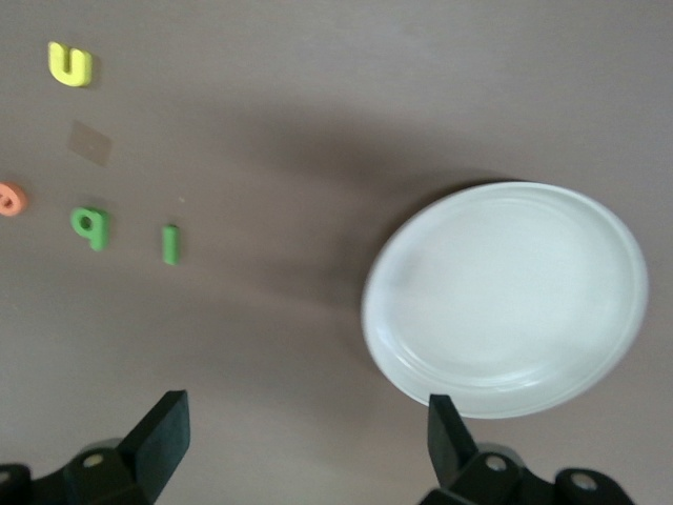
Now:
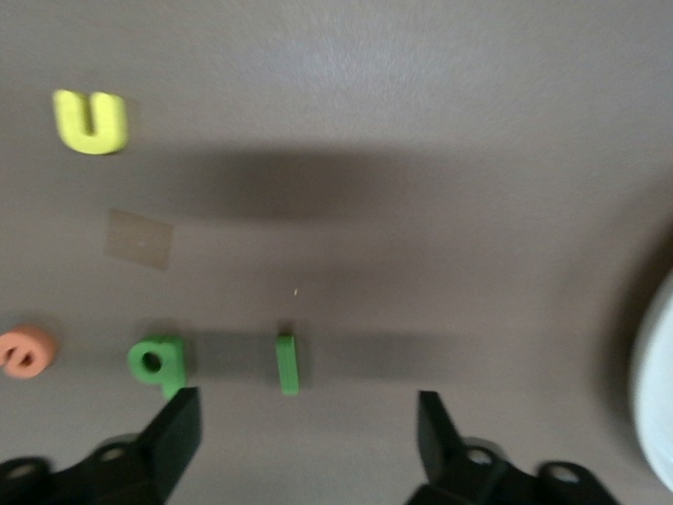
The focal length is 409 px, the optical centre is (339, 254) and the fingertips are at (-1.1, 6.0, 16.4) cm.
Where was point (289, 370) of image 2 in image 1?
[170, 248]
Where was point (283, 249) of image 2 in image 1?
[178, 171]
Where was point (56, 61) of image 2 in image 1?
[51, 23]
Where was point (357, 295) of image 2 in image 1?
[220, 210]
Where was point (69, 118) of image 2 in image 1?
[55, 60]
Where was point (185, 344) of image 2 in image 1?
[109, 217]
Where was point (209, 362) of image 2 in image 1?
[123, 232]
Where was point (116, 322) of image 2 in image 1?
[68, 193]
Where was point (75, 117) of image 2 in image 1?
[59, 60]
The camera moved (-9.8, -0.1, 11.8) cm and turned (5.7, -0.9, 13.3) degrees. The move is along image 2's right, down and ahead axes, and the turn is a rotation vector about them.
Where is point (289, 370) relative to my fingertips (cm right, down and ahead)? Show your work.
Match in image 1: (170, 248)
Lens distortion: small
With the camera's turn undone = (170, 248) rotated by (-5.7, 0.9, -13.3) degrees = (184, 327)
Parallax in x = 184 - 289 = -105 px
Pixels from centre = 184 - 339 = -155 px
Depth = (focal length * move right - pixels from centre * move ahead) / parallax = (409 * (-9.8) - (-155) * 11.8) / (-105) = (-4008.2 - (-1829)) / (-105) = -2179.2 / (-105) = 20.8 cm
Right of the camera = (x - centre x) * depth / focal length = (289 - 339) * 20.8 / 409 = -2.5 cm
Down from the camera = (y - centre y) * depth / focal length = (370 - 254) * 20.8 / 409 = 5.9 cm
From the fingertips = (right, down, depth) - fingertips = (-2.5, 5.9, 20.8) - (-1.1, 6.0, 16.4) = (-1.4, -0.1, 4.4) cm
Would the fingertips close on that exact spot? no
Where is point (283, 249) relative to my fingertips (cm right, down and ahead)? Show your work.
Match in image 1: (178, 171)
Lens distortion: small
With the camera's turn undone = (178, 171) rotated by (-5.7, 0.9, -13.3) degrees = (177, 250)
Parallax in x = 177 - 283 = -106 px
Pixels from centre = 177 - 339 = -162 px
Depth = (focal length * move right - pixels from centre * move ahead) / parallax = (409 * (-9.8) - (-162) * 11.8) / (-106) = (-4008.2 - (-1911.6)) / (-106) = -2096.6 / (-106) = 19.8 cm
Right of the camera = (x - centre x) * depth / focal length = (283 - 339) * 19.8 / 409 = -2.7 cm
Down from the camera = (y - centre y) * depth / focal length = (249 - 254) * 19.8 / 409 = -0.2 cm
From the fingertips = (right, down, depth) - fingertips = (-2.7, -0.2, 19.8) - (-1.1, 6.0, 16.4) = (-1.6, -6.2, 3.4) cm
Would the fingertips close on that exact spot? no
